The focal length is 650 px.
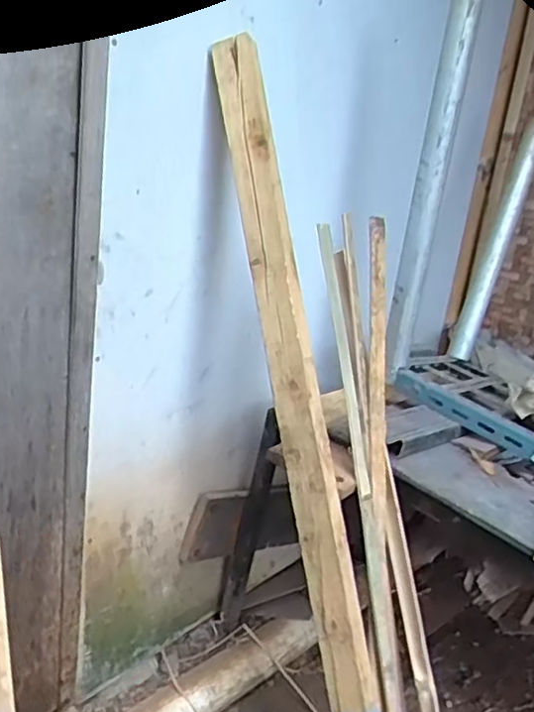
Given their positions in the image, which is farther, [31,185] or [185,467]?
[185,467]

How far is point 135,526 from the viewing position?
3.499 ft

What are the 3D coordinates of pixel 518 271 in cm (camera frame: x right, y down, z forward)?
(70.3, -23.7, 180.3)

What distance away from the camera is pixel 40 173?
78.5 centimetres

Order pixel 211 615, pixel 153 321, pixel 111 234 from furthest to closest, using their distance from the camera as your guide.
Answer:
pixel 211 615 → pixel 153 321 → pixel 111 234

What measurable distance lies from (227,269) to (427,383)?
44.5 cm

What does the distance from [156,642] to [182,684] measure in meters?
0.09

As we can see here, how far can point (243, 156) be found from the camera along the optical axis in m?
0.91

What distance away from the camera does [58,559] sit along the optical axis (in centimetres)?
95.3

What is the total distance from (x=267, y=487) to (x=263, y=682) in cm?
39.2

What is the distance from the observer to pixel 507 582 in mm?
975

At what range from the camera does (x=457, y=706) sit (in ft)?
4.31

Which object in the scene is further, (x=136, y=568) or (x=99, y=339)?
(x=136, y=568)

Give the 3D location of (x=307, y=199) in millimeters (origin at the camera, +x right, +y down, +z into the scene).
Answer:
(77, -294, 1221)

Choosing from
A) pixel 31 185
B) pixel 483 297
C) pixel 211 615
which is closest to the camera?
pixel 31 185

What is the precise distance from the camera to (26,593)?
93.1 cm

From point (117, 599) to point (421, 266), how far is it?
2.553 feet

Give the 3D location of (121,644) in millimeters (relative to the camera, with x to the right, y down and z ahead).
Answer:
(-253, 501, 1124)

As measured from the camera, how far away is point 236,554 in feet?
4.17

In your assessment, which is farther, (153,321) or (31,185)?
(153,321)

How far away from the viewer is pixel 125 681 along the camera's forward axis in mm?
1150

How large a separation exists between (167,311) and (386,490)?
0.43 m
